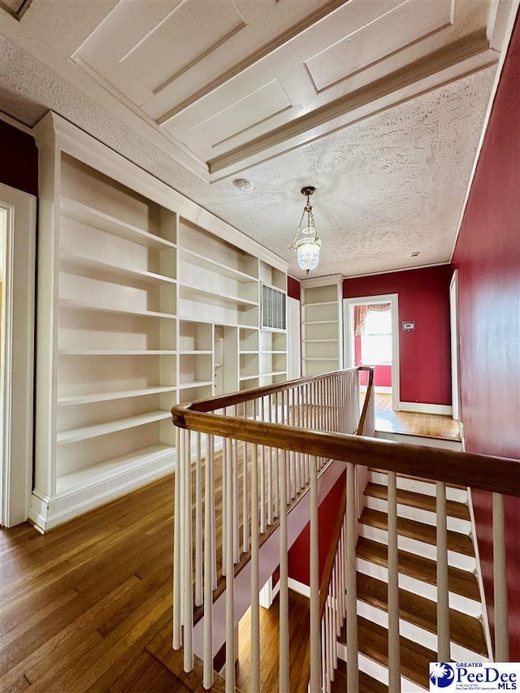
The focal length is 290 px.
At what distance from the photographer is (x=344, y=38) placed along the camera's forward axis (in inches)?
59.1

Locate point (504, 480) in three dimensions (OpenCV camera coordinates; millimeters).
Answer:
(551, 303, 663)

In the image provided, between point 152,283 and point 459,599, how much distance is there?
3.86 meters

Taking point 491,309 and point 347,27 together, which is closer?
point 347,27

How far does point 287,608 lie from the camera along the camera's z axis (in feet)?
3.25

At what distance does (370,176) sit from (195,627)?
335 cm

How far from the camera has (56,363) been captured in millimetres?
2006

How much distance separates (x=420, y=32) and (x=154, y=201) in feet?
7.37

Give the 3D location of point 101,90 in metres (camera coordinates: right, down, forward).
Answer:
(-0.96, -1.55, 1.78)

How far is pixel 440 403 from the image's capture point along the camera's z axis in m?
5.24

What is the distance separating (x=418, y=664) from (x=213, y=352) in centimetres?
313

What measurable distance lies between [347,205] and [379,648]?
3984 millimetres

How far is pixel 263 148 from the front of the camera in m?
2.25

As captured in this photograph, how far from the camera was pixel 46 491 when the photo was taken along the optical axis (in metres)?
1.99

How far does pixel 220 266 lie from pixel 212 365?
1237 millimetres

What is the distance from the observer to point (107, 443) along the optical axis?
2602 millimetres

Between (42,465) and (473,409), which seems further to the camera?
(473,409)

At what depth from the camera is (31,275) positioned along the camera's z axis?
205 cm

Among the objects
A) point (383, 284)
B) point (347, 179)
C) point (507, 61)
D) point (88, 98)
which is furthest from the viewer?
point (383, 284)

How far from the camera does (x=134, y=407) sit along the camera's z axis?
285 cm

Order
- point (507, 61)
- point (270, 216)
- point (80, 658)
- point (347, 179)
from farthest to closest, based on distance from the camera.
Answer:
1. point (270, 216)
2. point (347, 179)
3. point (507, 61)
4. point (80, 658)

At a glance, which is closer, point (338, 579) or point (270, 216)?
point (338, 579)

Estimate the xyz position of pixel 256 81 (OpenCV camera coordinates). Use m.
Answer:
(-0.02, -1.56, 1.73)
